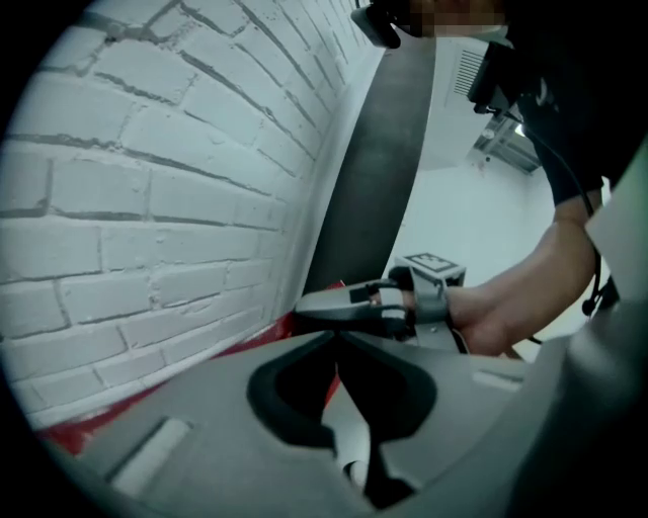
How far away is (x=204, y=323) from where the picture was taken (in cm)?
22.1

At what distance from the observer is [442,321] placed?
0.10m

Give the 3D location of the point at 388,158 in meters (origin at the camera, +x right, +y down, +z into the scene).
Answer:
(0.160, -0.257, 0.338)

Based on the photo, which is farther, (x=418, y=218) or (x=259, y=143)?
(x=418, y=218)

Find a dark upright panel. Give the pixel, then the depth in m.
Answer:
(375, 152), 0.349 m

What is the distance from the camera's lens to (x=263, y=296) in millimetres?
357

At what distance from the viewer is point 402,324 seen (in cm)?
12.5

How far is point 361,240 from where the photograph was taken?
0.38 m

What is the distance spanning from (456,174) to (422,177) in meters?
0.72

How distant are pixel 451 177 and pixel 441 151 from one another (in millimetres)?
593

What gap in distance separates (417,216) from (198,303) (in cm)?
338.5

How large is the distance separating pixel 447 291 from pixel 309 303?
13.1 centimetres

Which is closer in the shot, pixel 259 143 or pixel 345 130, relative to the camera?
pixel 259 143

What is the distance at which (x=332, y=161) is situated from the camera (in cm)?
36.5

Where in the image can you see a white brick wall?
[152,201]

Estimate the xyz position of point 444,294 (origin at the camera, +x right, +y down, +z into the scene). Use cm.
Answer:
(10.0, 3.1, 10.9)

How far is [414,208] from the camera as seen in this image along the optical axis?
2.77 meters

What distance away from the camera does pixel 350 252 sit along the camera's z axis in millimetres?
393
